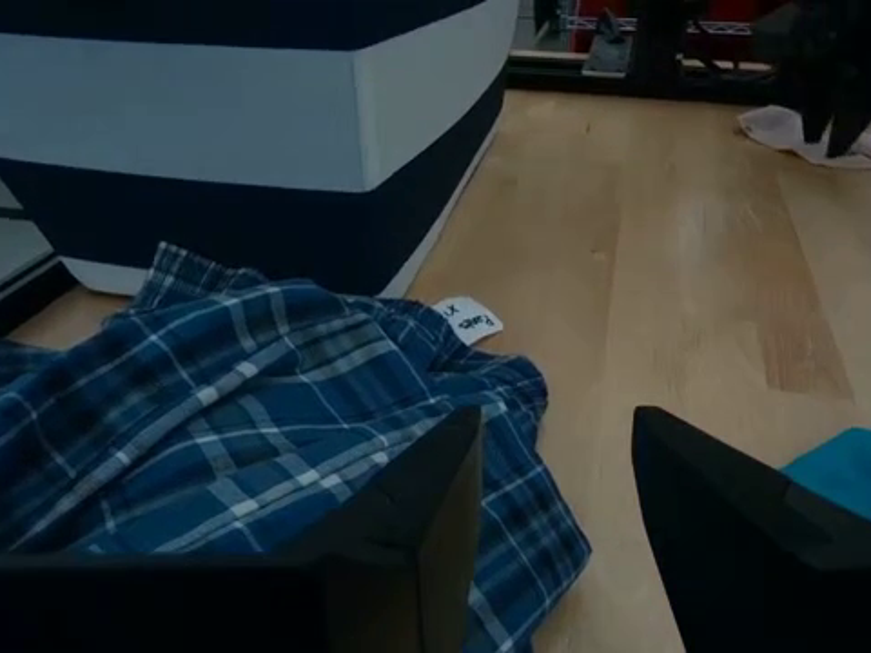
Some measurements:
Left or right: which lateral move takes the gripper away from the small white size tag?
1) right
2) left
1
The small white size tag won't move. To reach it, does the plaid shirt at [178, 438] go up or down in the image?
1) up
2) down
1
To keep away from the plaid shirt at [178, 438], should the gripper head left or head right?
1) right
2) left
1
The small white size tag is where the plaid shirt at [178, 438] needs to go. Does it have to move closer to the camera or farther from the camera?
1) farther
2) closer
1
